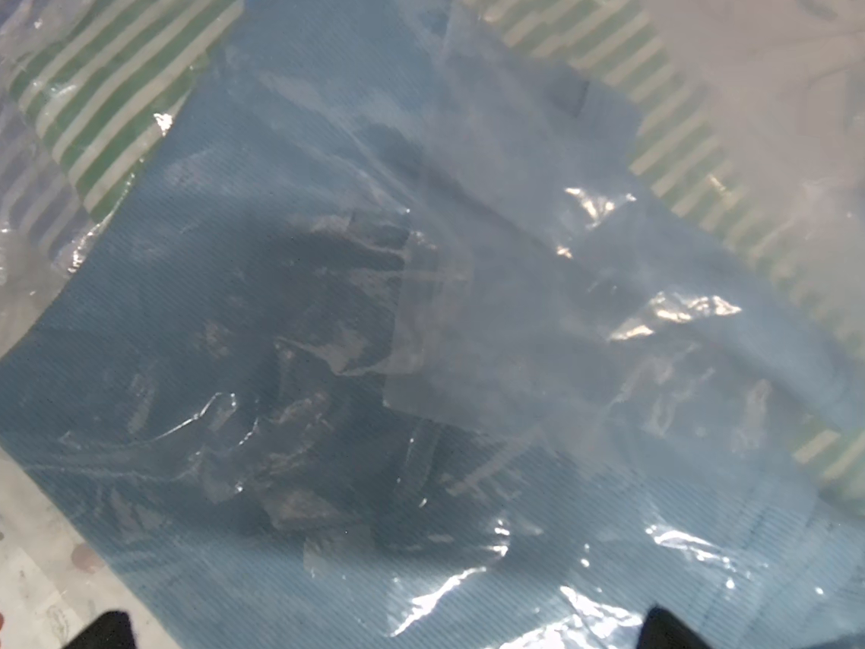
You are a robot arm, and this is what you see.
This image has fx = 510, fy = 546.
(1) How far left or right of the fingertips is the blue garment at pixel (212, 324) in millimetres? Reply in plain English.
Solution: Estimate: 62 mm to the left.
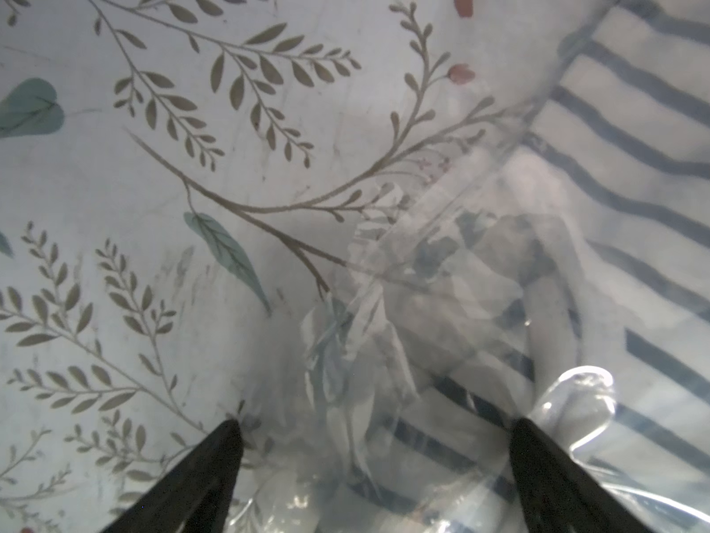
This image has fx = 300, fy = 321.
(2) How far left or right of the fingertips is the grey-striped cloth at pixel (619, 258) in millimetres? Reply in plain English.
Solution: Estimate: 77 mm to the right.
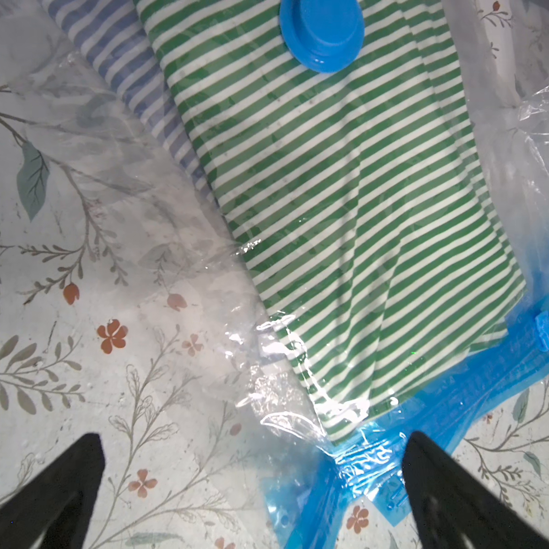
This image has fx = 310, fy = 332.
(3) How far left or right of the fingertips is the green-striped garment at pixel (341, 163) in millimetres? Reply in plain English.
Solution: Estimate: 56 mm to the right.
